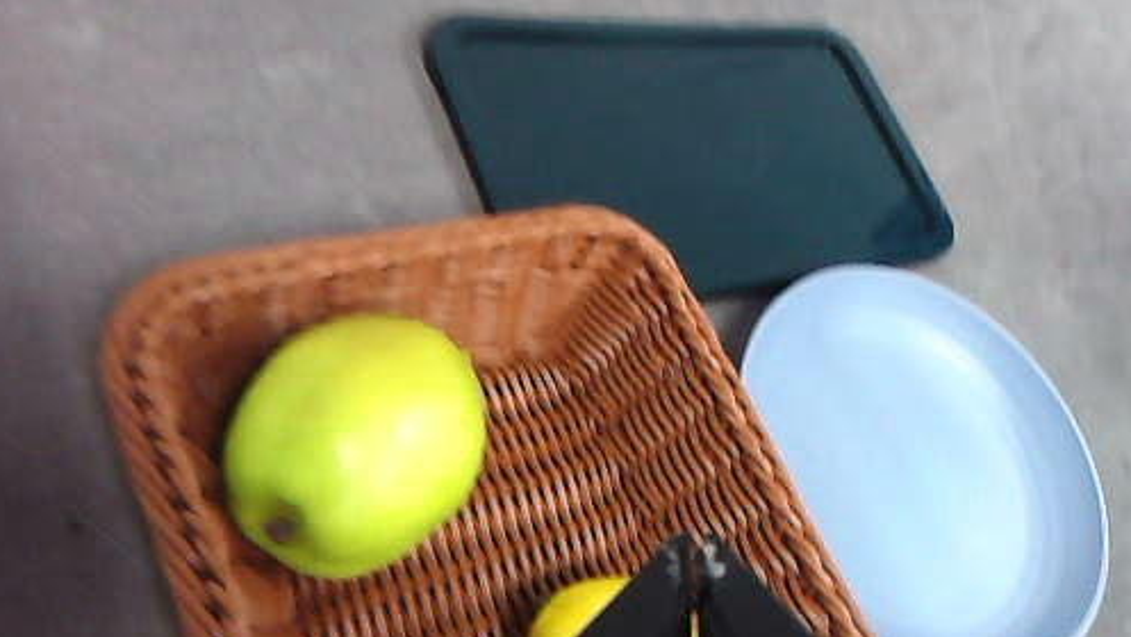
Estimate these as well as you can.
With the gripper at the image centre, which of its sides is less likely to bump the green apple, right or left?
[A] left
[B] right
[B]

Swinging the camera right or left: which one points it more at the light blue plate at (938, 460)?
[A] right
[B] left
[A]

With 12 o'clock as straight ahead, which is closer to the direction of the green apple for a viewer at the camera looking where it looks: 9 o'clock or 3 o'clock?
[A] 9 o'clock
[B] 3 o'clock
[A]

